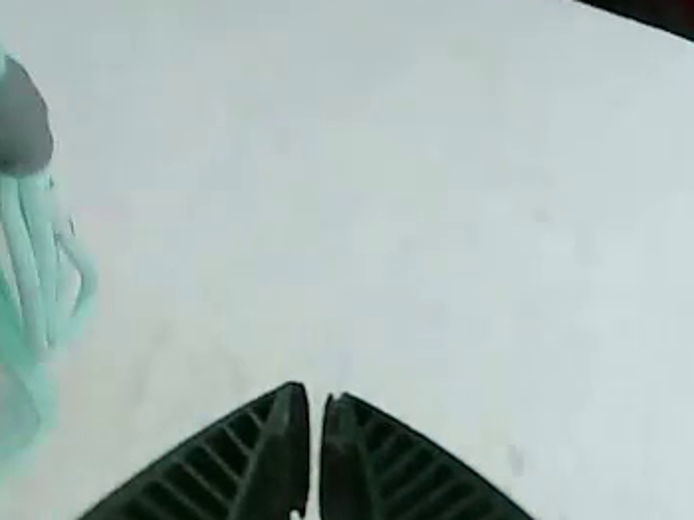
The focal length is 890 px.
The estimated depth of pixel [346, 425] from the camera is 5.0 in.
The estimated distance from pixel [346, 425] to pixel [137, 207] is 10.1 in.
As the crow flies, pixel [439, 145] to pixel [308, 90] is 2.5 in.
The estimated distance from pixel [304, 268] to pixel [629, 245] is 5.7 in.
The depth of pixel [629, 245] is 15.4 in.
